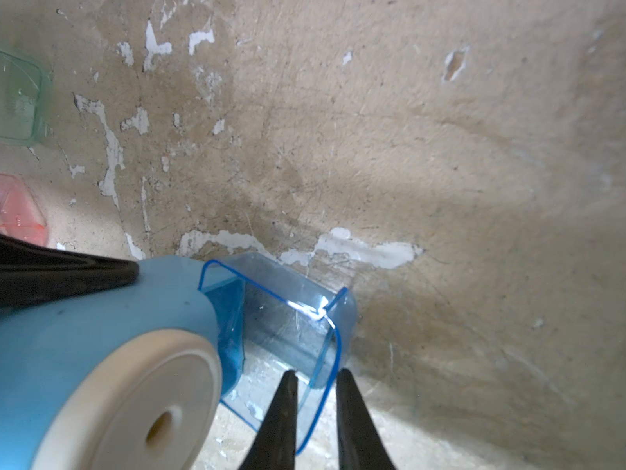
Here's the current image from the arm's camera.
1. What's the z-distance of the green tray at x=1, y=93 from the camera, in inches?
Roughly 7.3 inches.
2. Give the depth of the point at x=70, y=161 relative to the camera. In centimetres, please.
Roughly 17.3 centimetres.
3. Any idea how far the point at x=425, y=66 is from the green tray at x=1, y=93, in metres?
Roughly 0.279 metres.
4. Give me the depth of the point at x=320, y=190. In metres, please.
Roughly 0.111 metres.
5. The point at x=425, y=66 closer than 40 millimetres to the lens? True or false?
False.
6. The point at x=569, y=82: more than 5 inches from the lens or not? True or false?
False.
